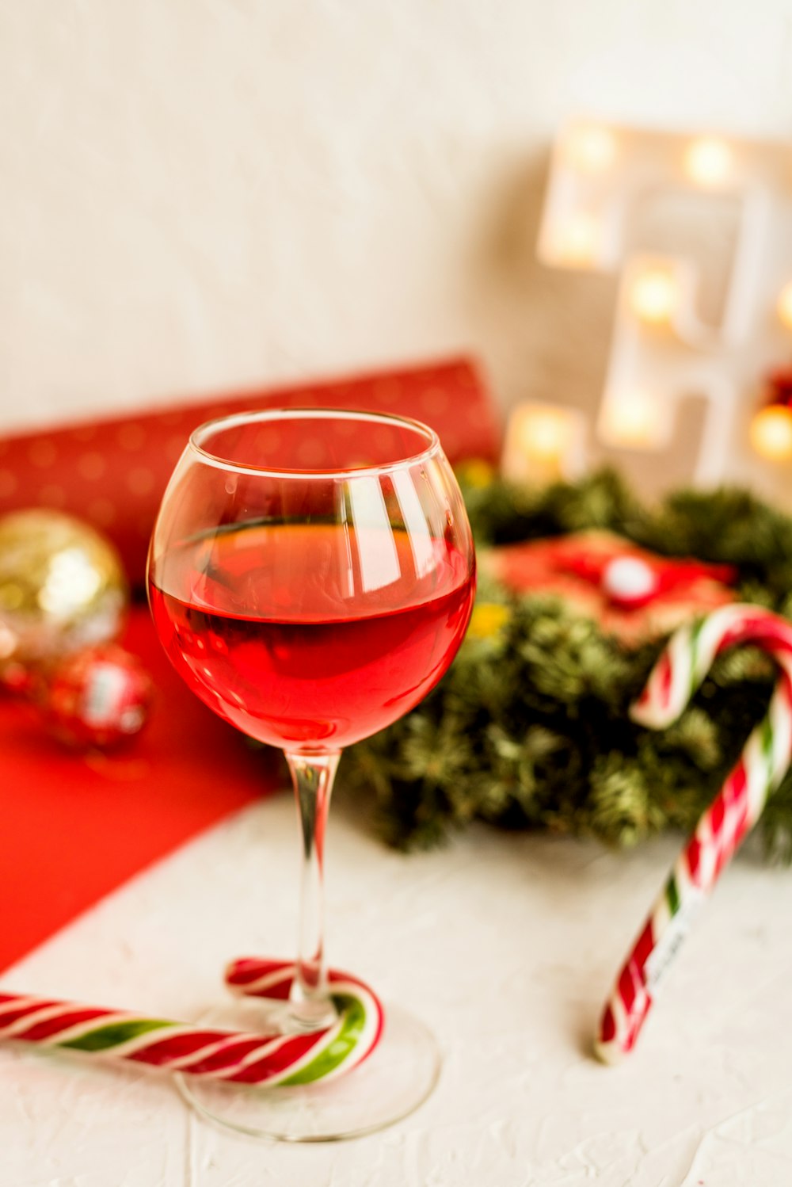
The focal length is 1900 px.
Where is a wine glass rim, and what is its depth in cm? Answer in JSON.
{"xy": [310, 416], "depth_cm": 54.5}
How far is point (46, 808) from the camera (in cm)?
68.8
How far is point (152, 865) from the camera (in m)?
0.654
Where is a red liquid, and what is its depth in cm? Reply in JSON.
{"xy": [312, 627], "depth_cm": 49.1}
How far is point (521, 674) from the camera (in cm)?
67.5
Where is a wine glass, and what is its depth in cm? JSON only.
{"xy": [314, 669], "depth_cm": 49.6}
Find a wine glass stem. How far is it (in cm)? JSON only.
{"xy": [312, 889], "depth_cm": 55.5}
